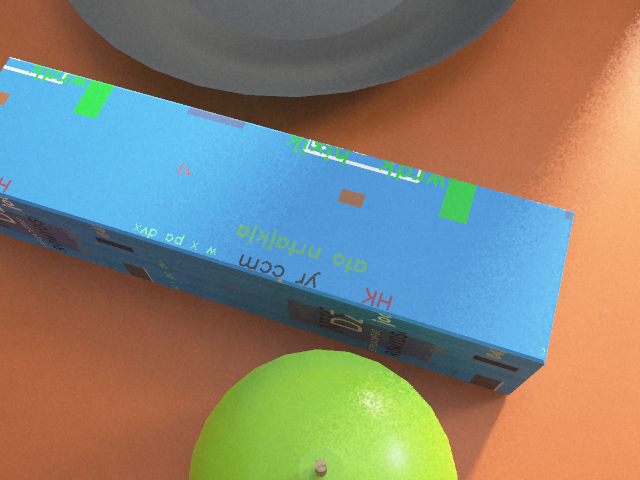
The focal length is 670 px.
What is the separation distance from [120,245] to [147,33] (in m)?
0.093

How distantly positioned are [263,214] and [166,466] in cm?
8.2

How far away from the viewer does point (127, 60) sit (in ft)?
0.878

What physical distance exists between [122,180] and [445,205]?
95 millimetres

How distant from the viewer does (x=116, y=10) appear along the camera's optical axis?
0.254 meters

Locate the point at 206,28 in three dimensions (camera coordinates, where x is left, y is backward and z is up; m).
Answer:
(0.045, -0.265, 0.084)

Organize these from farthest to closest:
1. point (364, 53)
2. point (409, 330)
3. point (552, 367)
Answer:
point (364, 53) > point (552, 367) > point (409, 330)

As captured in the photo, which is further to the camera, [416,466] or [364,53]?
[364,53]

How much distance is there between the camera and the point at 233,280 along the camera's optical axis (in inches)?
7.75

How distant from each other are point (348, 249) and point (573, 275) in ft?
0.287

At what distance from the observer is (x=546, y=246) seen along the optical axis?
0.616ft

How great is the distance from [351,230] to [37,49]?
0.539ft

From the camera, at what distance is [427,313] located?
0.180 metres

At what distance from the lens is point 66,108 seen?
8.25 inches

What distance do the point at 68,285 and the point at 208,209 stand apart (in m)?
0.067

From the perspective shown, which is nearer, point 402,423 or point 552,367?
point 402,423

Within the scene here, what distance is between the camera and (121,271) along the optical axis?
228 millimetres

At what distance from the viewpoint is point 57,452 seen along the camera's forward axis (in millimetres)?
205

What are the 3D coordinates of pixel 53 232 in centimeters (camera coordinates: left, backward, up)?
(8.5, -21.3, 0.2)

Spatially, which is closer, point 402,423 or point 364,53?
point 402,423

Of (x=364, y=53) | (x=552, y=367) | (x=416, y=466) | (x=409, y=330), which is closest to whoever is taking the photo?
(x=416, y=466)

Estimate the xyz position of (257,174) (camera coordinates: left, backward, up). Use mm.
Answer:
(19, -199, 19)

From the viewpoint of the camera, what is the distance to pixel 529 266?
185mm
